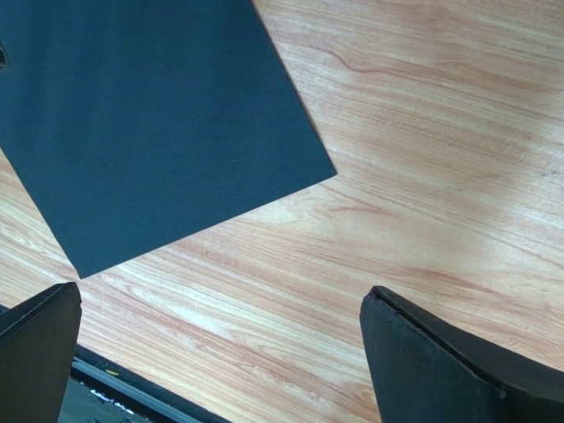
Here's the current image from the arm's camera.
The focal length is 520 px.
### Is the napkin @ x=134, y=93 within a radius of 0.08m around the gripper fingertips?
no

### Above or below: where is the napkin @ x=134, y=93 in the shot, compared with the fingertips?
above

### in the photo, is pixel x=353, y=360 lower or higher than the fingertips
lower

